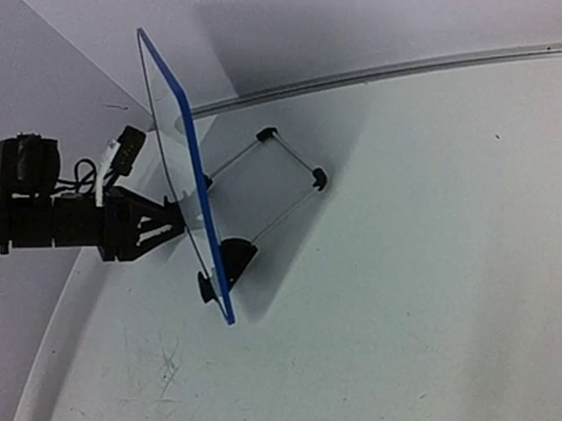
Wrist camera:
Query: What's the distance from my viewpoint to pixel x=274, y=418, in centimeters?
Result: 36 centimeters
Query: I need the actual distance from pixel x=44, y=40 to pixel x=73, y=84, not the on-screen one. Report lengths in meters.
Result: 0.10 meters
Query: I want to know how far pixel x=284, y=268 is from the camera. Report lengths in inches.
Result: 18 inches
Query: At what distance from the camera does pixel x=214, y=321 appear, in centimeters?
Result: 46 centimeters
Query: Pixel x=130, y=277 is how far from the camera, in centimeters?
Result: 61 centimeters
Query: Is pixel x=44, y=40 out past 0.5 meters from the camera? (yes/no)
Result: Yes
